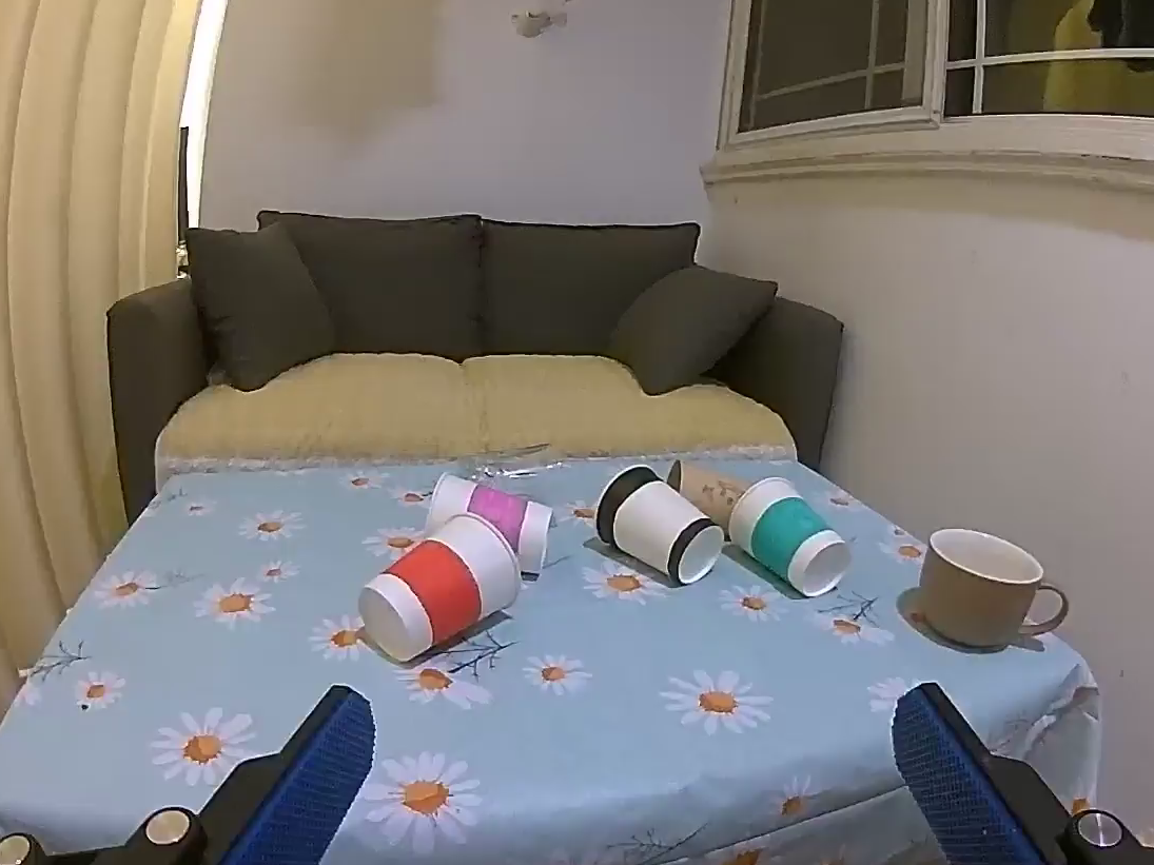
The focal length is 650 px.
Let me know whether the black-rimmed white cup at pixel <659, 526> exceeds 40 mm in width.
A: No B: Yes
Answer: B: Yes
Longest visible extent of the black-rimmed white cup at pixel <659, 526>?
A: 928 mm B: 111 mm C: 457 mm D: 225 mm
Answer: B: 111 mm
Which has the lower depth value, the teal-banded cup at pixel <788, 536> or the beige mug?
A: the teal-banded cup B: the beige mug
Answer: B: the beige mug
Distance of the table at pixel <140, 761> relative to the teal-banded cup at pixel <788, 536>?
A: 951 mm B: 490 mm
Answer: B: 490 mm
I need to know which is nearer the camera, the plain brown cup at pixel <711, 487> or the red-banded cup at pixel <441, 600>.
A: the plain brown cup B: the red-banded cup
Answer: B: the red-banded cup
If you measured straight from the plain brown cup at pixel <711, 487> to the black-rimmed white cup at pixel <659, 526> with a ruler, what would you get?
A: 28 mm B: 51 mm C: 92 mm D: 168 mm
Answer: C: 92 mm
